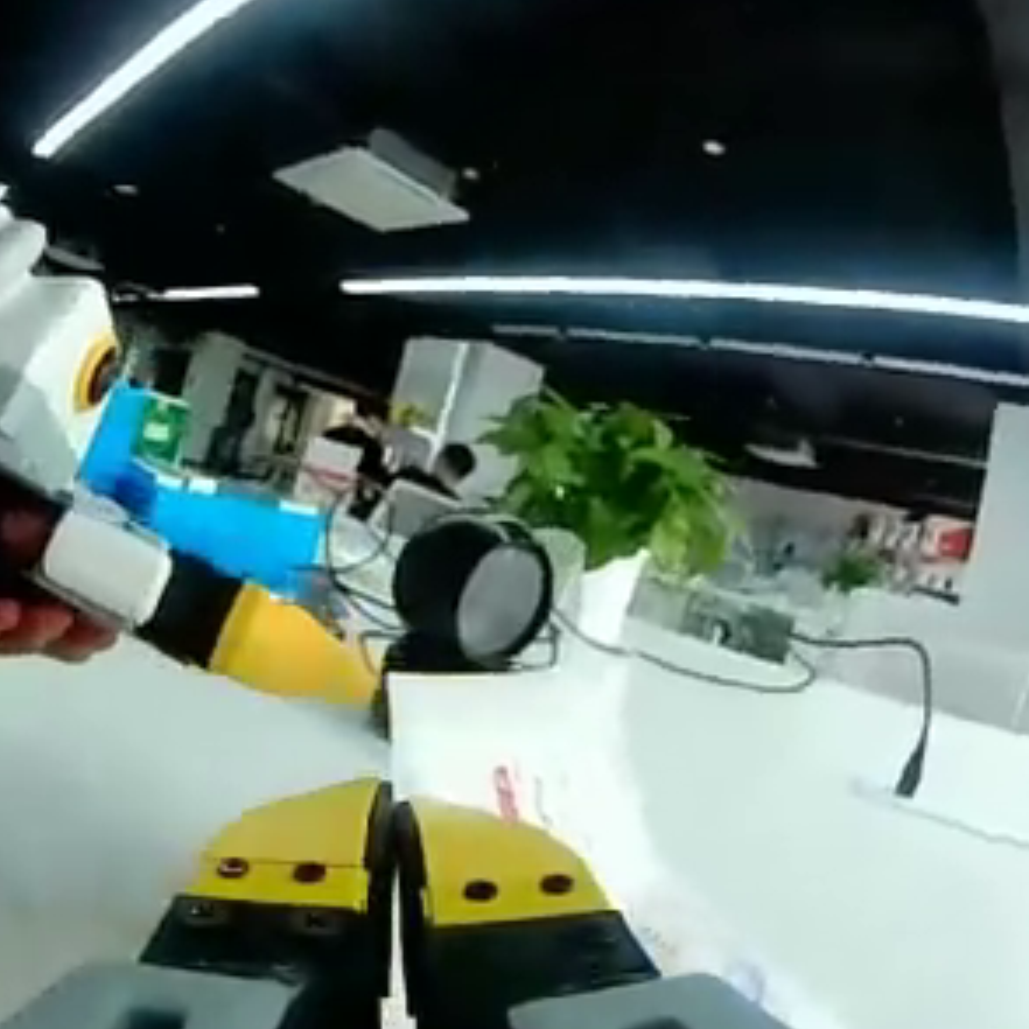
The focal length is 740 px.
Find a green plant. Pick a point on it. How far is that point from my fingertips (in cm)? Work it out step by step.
Where the fingertips would meet: at (486, 737), depth ≈ 12.8 cm
Green plant: at (610, 477), depth ≈ 90.5 cm
Ahead = object depth - fingertip depth = 90.5 - 12.8 = 77.7 cm
Right of the fingertips ≈ 22.0 cm
Down from the fingertips ≈ -0.1 cm
Total distance = √(ahead² + right² + down²) = √(77.7² + 22.0² + (-0.1)²) = 80.8 cm
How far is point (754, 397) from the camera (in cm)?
516.8
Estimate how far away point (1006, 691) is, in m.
0.82
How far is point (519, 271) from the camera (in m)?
4.94
